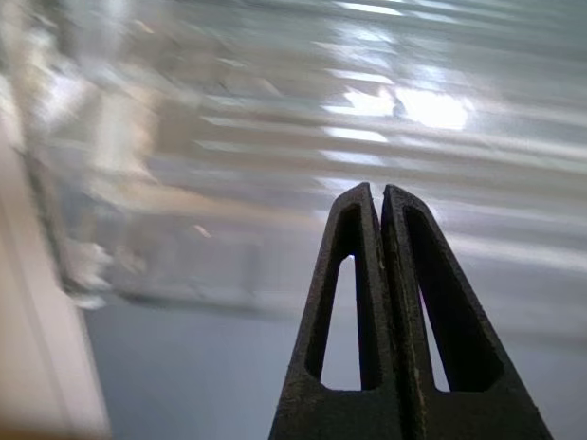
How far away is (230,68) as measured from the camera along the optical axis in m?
0.481

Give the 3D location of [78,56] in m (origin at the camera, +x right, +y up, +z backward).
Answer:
(-0.164, 0.125, -0.476)

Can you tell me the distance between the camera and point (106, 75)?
48.3 centimetres

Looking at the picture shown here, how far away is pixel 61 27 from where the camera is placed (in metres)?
0.463

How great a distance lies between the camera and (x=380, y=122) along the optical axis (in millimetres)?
467

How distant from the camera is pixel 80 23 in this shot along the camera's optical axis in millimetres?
470

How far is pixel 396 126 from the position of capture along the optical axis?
1.536 ft

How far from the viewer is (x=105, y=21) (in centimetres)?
47.2

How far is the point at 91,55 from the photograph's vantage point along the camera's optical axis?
0.478 metres

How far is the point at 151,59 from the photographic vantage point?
483 millimetres
